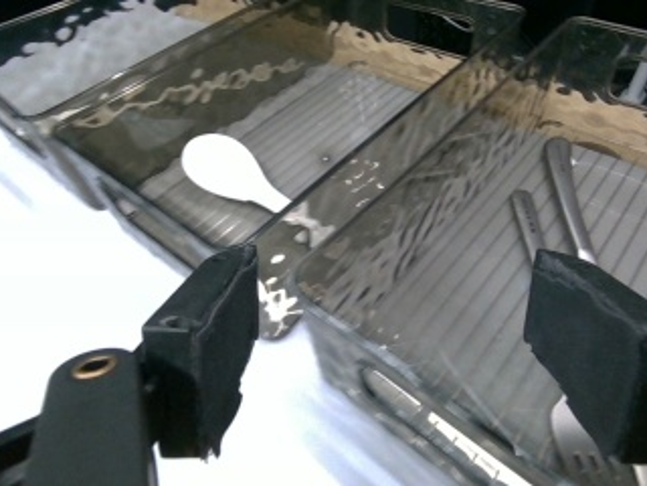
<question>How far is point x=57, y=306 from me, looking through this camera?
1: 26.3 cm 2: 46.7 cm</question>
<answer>1</answer>
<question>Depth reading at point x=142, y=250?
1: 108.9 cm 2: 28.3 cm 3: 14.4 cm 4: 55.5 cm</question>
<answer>2</answer>
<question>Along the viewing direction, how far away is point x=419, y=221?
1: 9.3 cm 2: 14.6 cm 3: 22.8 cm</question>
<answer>3</answer>
